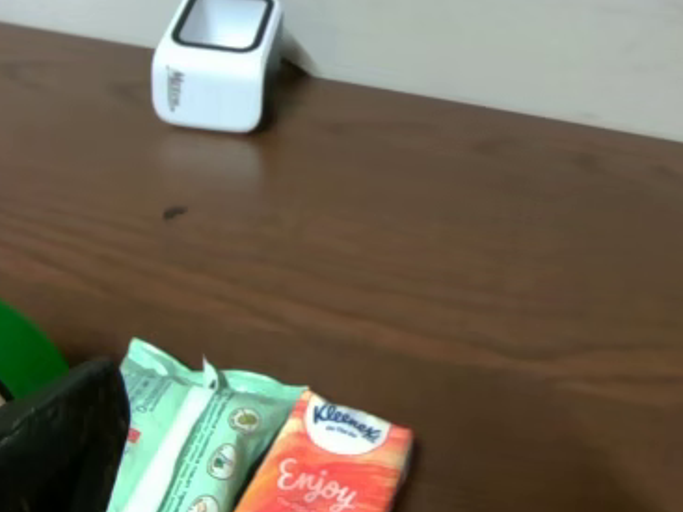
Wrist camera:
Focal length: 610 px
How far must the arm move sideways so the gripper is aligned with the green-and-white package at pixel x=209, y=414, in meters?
Should be 0.083m left.
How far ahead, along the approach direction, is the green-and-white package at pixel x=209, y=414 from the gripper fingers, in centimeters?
Approximately 10.4cm.
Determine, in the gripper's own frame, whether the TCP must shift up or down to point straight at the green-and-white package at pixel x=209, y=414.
Go down.
